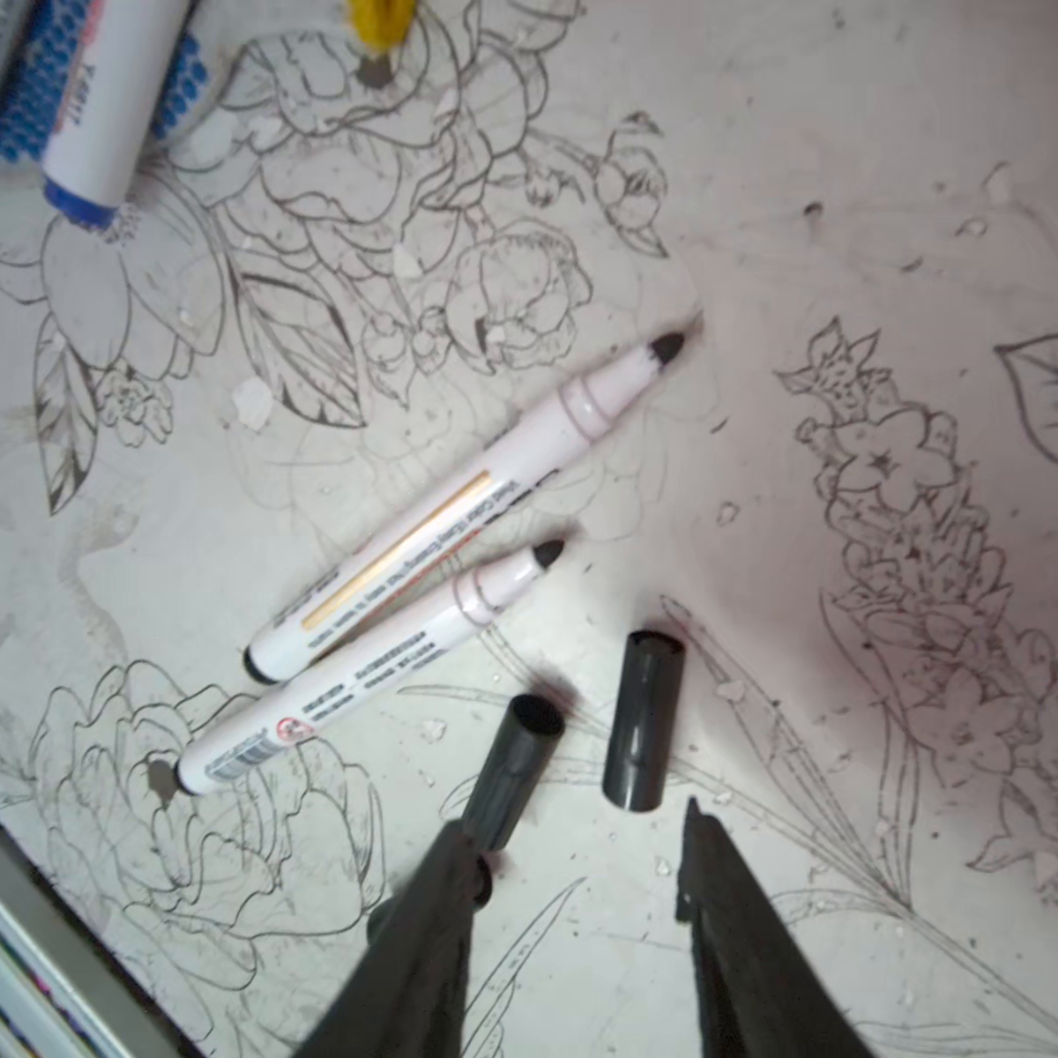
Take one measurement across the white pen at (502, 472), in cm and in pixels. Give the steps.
Real size ≈ 12.3 cm
Opposite edges: (247, 669), (682, 334)
Size in the image = sqrt((682 - 247)^2 + (669 - 334)^2) = 549 px
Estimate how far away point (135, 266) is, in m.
0.148
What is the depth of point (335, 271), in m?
0.135
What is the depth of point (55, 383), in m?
0.161
